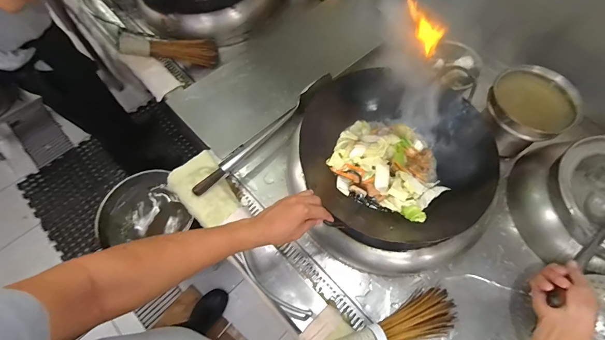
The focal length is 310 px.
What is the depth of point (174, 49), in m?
0.98
